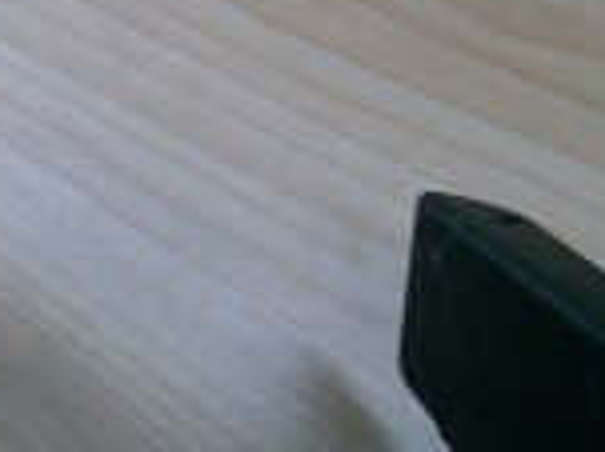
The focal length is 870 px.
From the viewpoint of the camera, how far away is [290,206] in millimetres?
133

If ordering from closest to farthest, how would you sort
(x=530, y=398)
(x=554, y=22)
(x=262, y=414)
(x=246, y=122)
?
(x=530, y=398) → (x=262, y=414) → (x=246, y=122) → (x=554, y=22)

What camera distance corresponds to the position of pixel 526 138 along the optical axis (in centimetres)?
15.0

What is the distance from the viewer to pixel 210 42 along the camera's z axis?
0.473ft

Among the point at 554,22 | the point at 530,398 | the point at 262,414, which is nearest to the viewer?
the point at 530,398

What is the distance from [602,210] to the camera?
147mm

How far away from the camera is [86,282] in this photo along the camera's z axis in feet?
0.392

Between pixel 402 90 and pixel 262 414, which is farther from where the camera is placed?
pixel 402 90

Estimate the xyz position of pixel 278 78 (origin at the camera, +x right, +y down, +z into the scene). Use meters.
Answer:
(-0.004, -0.024, 0.144)

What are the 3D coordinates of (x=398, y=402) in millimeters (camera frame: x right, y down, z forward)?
(12, 23, 123)

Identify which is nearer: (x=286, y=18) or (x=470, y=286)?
(x=470, y=286)

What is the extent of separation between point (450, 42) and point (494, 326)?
0.079 metres

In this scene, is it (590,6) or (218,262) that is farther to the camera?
(590,6)

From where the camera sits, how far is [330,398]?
12.1 cm

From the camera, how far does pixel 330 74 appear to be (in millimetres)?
147

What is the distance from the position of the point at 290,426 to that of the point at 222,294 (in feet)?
0.066

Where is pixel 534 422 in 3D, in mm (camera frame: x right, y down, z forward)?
(19, 17, 83)

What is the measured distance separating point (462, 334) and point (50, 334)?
5.4cm

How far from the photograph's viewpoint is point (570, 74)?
15.8 centimetres

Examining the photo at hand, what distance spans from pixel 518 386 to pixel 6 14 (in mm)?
98

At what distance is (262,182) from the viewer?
0.134 m

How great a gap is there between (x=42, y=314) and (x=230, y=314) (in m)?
0.026

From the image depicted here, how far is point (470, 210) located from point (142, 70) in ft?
0.206
